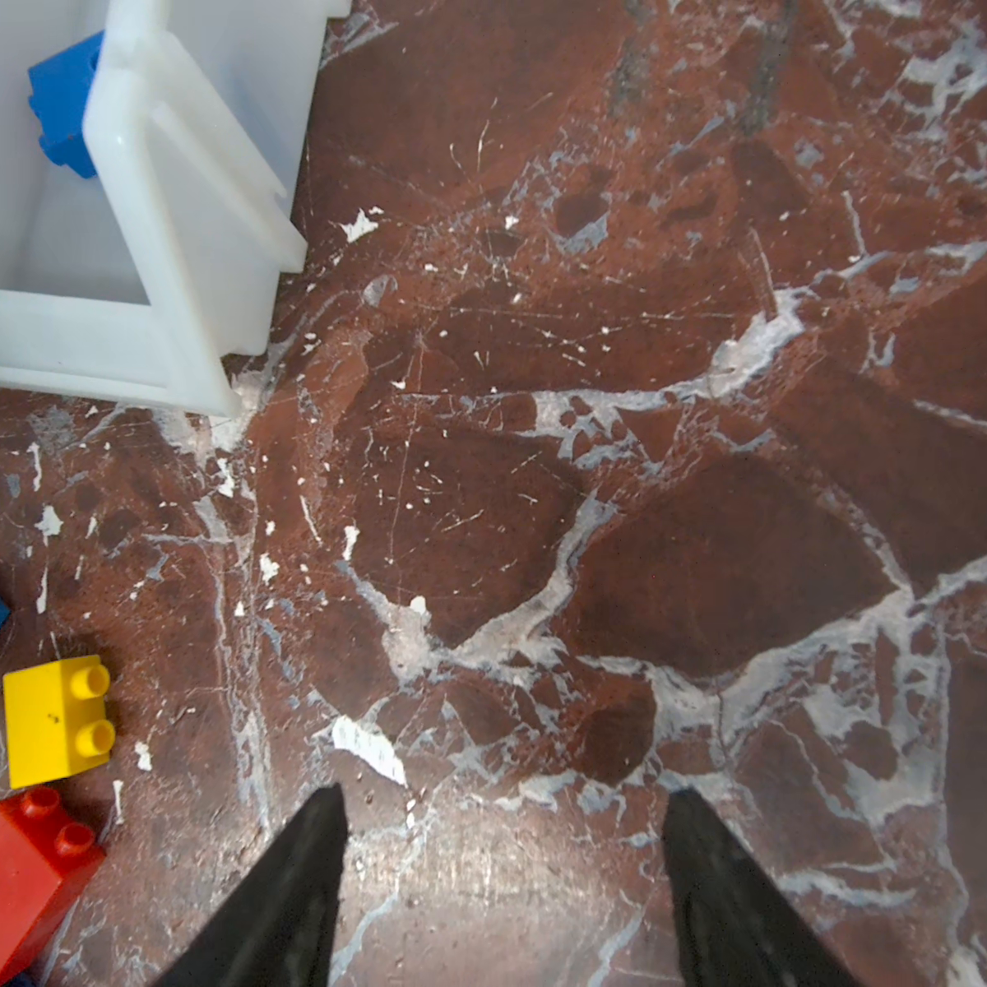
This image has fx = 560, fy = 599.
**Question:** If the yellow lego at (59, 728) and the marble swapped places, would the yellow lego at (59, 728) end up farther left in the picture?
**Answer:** no

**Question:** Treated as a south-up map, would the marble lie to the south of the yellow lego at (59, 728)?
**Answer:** yes

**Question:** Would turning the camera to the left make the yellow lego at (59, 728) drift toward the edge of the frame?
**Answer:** no

